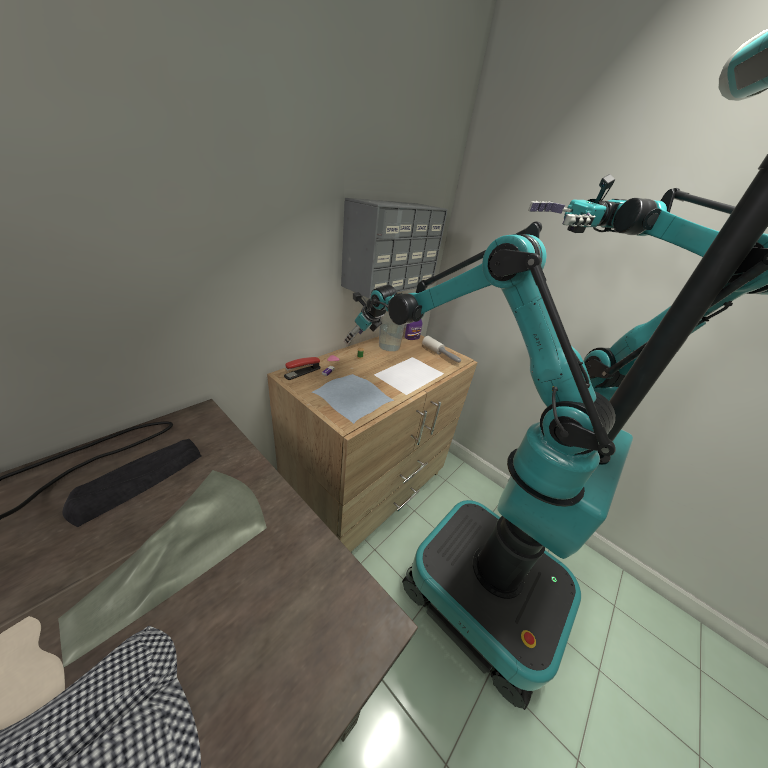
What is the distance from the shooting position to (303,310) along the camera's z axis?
1.13m

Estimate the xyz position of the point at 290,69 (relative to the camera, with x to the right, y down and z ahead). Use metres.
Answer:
(-0.234, -0.788, 0.770)

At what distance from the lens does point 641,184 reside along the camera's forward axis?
1.03 metres

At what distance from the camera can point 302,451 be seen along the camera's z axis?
115.5cm

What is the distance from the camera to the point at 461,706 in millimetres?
1041

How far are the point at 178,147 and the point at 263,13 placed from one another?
355 mm

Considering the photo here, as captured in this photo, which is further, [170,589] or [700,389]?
[700,389]

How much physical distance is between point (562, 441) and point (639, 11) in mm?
1329

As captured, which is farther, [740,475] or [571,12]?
[740,475]

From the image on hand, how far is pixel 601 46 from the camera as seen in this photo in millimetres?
991

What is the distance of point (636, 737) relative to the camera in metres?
1.03

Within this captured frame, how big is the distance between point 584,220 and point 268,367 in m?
1.05

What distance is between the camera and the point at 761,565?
1155 mm

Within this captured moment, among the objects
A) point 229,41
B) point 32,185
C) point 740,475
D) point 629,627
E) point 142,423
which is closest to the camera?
point 32,185

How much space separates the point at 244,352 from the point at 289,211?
0.47 m

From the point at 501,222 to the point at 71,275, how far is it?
147.0 centimetres

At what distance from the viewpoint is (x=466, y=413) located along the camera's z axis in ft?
6.09

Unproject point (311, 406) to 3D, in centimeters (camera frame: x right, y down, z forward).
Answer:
(-23.9, 7.4, 101.1)

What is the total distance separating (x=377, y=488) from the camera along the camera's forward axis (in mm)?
1235

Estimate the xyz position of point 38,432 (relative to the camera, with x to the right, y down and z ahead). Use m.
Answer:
(-0.824, 0.116, 0.733)

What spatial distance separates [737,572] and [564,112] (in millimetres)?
1878

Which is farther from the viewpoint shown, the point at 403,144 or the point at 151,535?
the point at 403,144

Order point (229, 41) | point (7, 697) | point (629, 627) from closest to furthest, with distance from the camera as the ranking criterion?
1. point (7, 697)
2. point (229, 41)
3. point (629, 627)
